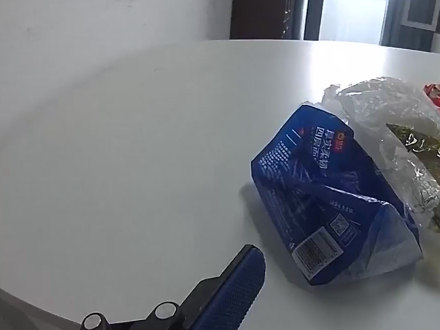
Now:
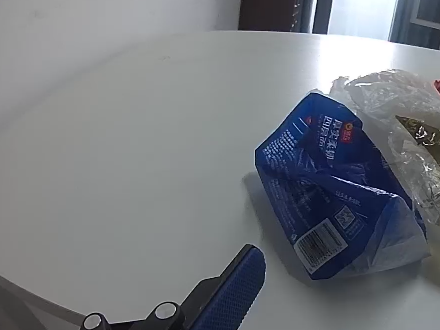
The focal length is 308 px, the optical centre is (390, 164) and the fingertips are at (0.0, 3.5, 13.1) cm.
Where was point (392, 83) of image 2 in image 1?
[382, 91]
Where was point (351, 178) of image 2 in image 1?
[345, 186]
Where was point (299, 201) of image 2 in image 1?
[295, 210]
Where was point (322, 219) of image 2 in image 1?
[318, 228]
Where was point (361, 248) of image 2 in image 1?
[356, 254]
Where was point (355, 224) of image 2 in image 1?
[349, 231]
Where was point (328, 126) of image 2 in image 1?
[321, 137]
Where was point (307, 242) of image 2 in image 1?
[305, 249]
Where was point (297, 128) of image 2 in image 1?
[290, 139]
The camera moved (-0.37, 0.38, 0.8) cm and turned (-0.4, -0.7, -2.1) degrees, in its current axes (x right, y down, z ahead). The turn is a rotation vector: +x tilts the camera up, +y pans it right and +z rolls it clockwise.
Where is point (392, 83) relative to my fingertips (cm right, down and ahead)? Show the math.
Same point in image 1: (382, 91)
Lens distortion: small
Corrected for the turn = (382, 91) rotated by (0.4, 0.7, 2.1) degrees = (388, 89)
Shift in y = 89 - 83 = 6 px, too small to triangulate
Depth by eye ~ 29.5 cm
Right of the camera ~ 0.3 cm
Down from the camera ~ -8.0 cm
From the fingertips = (right, down, depth) - fingertips = (0.3, -8.0, 29.5) - (0.0, 3.5, 13.1) = (0.3, -11.5, 16.4) cm
Between the fingers? no
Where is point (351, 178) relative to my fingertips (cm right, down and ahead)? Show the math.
Same point in image 1: (345, 186)
Lens distortion: small
Corrected for the turn = (345, 186) rotated by (0.4, 0.7, 2.1) degrees = (348, 182)
Shift in y = 182 - 178 = 4 px, too small to triangulate
Depth by eye ~ 24.3 cm
Right of the camera = (x - centre x) * depth / focal length = (351 - 390) * 24.3 / 308 = -3.1 cm
Down from the camera = (y - centre y) * depth / focal length = (178 - 164) * 24.3 / 308 = 1.1 cm
From the fingertips = (right, down, depth) - fingertips = (-3.1, 1.1, 24.3) - (0.0, 3.5, 13.1) = (-3.1, -2.4, 11.2) cm
Between the fingers? no
